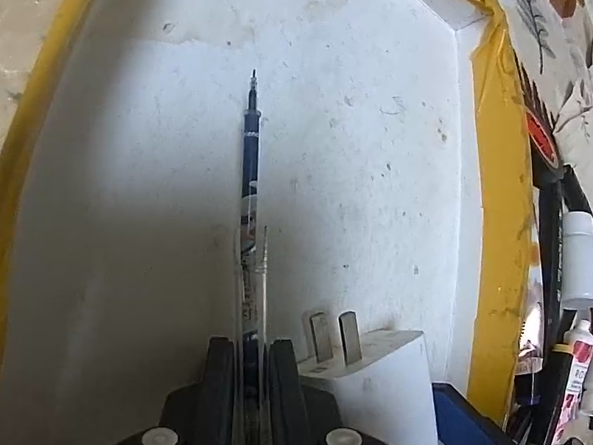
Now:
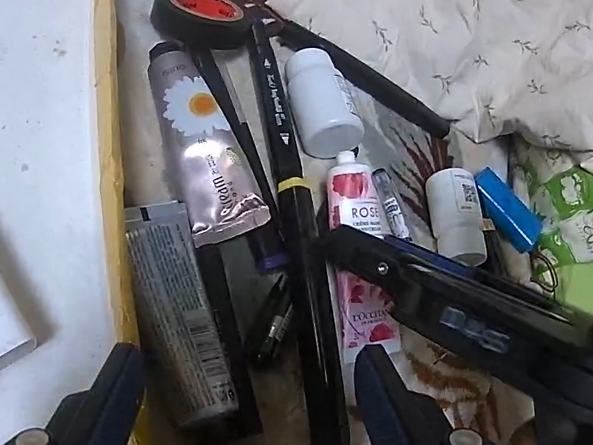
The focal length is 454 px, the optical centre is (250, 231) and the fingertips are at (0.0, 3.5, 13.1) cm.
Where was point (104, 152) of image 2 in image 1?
[502, 300]
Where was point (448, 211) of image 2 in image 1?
out of view
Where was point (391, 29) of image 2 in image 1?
out of view
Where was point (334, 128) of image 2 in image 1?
[584, 299]
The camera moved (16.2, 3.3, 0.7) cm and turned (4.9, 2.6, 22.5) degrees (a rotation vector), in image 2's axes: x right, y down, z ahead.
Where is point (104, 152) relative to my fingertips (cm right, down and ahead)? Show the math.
In image 1: (502, 300)
Lens distortion: too large to triangulate
Estimated depth ~ 16.9 cm
Right of the camera ~ -5.7 cm
Down from the camera ~ -3.1 cm
Offset = (right, down, depth) - fingertips = (-5.7, -3.1, 16.9) - (0.0, 3.5, 13.1) = (-5.7, -6.6, 3.8) cm
If I closed now, would that point be between the fingertips? no
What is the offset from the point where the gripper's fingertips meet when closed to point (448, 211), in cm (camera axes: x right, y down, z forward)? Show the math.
In image 1: out of view, so can't triangulate
Estimated depth ~ 24.9 cm
Right of the camera ~ 11.7 cm
Down from the camera ~ -1.2 cm
Offset = (right, down, depth) - fingertips = (11.7, -1.2, 24.9) - (0.0, 3.5, 13.1) = (11.7, -4.7, 11.8) cm
If I closed now, would that point be between the fingertips? no
